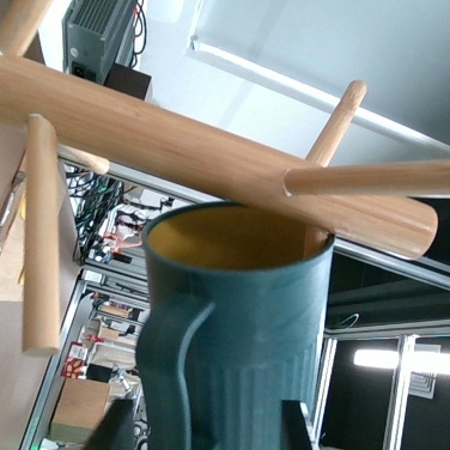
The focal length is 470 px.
Please state the horizontal and vertical adjustment that aligns the gripper's axis with the cup. (Unit: millimeters) Digits only. Count left and down as positive. (-8, -30)
